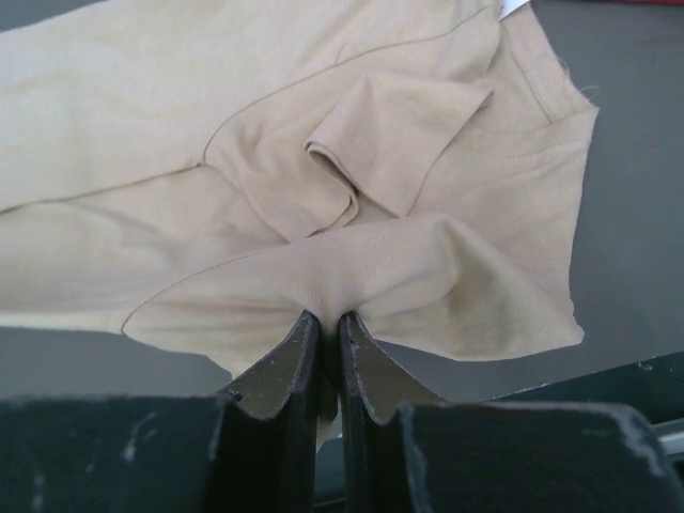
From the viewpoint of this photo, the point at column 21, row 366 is 0.282 m away.
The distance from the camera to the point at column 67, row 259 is 0.284 m.
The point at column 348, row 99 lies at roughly 0.248 m from the camera.
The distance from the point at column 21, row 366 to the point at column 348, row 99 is 0.280 m.
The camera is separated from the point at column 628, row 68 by 0.256 m.
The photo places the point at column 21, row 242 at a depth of 0.292 m.
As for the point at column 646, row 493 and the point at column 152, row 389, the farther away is the point at column 152, row 389.
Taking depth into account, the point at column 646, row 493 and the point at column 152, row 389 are 0.284 m apart.
